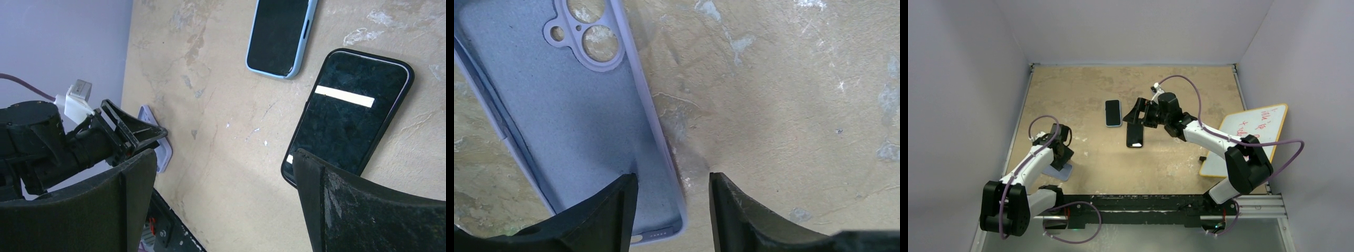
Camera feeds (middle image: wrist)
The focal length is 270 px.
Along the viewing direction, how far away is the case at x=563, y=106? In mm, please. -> about 136 mm
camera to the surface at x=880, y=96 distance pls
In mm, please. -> about 142 mm
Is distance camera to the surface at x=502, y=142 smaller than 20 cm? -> yep
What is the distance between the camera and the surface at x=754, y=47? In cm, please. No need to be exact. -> about 13 cm
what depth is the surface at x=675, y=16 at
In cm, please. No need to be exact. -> about 12 cm
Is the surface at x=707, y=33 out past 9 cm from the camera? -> yep
